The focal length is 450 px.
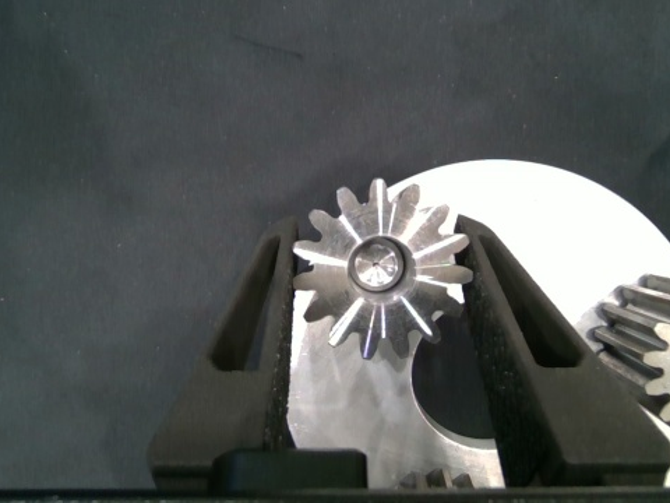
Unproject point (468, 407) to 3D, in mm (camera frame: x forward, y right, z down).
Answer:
(156, 46, 54)

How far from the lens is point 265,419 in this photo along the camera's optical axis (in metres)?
0.069

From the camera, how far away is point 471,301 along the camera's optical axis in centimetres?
10.6

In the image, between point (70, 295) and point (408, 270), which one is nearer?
point (408, 270)

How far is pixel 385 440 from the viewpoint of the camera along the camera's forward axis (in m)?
0.151

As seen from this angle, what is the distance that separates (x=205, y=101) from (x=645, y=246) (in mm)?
156

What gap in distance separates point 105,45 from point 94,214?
0.199ft

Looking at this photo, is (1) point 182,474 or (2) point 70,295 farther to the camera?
(2) point 70,295

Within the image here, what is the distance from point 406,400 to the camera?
0.152 m

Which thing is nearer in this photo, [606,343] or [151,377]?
[606,343]

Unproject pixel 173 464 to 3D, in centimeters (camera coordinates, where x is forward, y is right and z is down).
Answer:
(6.3, -2.3, 3.0)

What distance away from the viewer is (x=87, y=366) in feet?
0.552

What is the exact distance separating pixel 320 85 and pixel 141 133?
0.217ft

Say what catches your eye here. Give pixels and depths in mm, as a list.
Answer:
- smaller gear [378, 266]: 104 mm

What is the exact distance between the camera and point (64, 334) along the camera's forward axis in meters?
0.168

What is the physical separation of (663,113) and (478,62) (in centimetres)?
6.4

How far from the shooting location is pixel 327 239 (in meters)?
0.105

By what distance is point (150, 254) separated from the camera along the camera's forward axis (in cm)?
16.4
